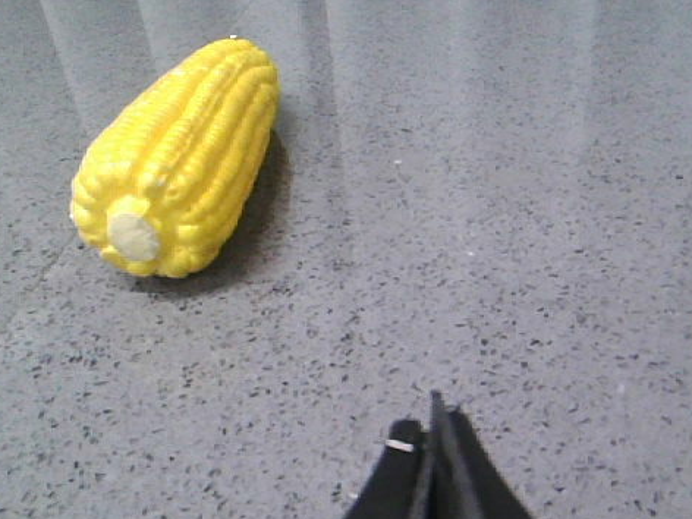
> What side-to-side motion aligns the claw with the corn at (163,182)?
left 0.081 m
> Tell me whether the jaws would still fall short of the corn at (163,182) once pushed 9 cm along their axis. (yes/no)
yes
